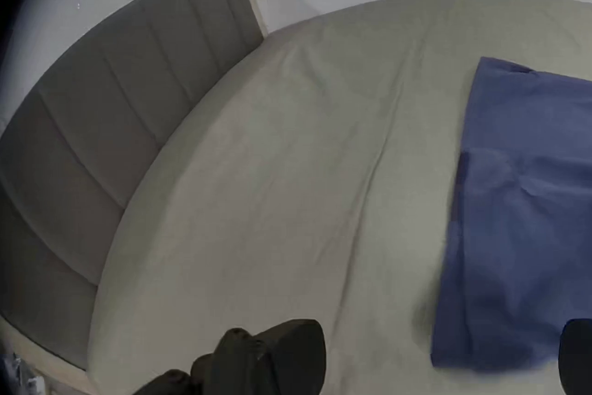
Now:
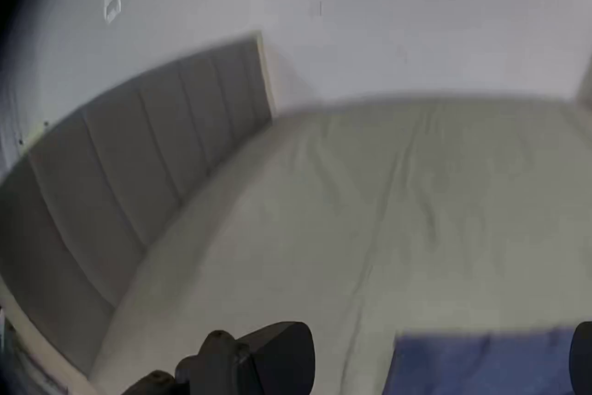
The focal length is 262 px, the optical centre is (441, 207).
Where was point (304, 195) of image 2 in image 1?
[286, 103]
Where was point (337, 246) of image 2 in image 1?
[319, 159]
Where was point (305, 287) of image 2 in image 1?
[271, 223]
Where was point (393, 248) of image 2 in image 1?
[401, 153]
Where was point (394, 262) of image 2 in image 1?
[402, 173]
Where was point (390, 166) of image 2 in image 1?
[398, 57]
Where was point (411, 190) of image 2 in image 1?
[427, 79]
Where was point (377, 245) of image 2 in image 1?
[377, 151]
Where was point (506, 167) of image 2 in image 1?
[552, 58]
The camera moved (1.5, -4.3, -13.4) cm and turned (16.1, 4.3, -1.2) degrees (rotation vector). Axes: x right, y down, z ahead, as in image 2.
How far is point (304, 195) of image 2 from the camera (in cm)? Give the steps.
Match in image 1: (286, 103)
Lens distortion: too large to triangulate
Estimated depth ≈ 49.2 cm
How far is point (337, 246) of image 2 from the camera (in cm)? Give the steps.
Match in image 1: (319, 159)
Lens distortion: too large to triangulate
Estimated depth ≈ 38.1 cm
